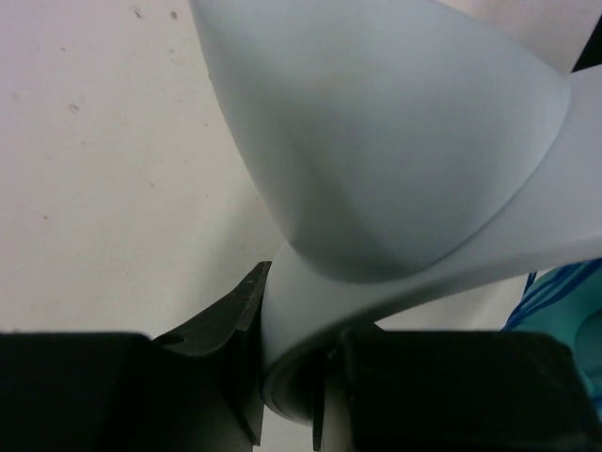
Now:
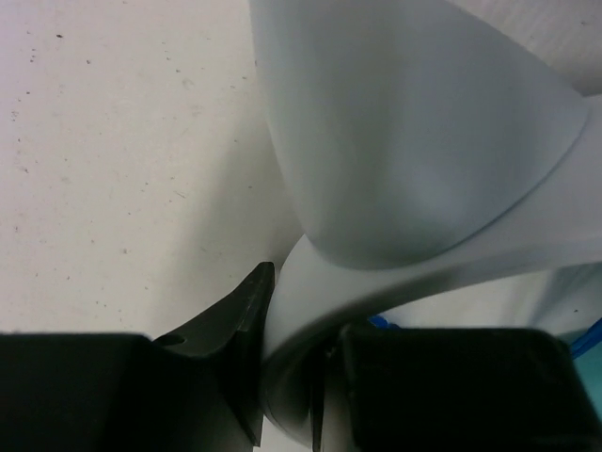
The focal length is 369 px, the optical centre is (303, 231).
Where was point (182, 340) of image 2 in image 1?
on the gripper
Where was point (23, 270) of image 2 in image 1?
[179, 187]
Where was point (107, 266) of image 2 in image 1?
[237, 178]
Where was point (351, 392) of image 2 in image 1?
on the gripper
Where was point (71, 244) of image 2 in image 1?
[219, 165]
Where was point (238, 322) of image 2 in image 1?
on the gripper
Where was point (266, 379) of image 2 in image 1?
on the gripper
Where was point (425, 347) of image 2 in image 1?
on the gripper
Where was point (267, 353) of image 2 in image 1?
on the gripper
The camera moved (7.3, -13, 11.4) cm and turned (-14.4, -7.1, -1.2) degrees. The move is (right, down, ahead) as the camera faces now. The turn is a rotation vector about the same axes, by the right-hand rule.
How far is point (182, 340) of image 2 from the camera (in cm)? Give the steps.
Match in image 1: it moves with the camera, so can't triangulate
Depth by eye ~ 7.4 cm
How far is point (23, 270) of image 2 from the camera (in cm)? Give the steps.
Match in image 1: (179, 187)
Lens distortion: small
Without the rotation = (179, 187) rotated by (14.4, 7.1, 1.2) degrees = (224, 89)
Shift in x = 224 - 23 = 201 px
Pixels from centre = 224 - 303 = -79 px
Depth = (focal length * move right - pixels from centre * move ahead) / shift = (369 * 7.3 - (-79) * 11.4) / 201 = (2693.7 - (-900.6)) / 201 = 3594.3 / 201 = 17.9 cm
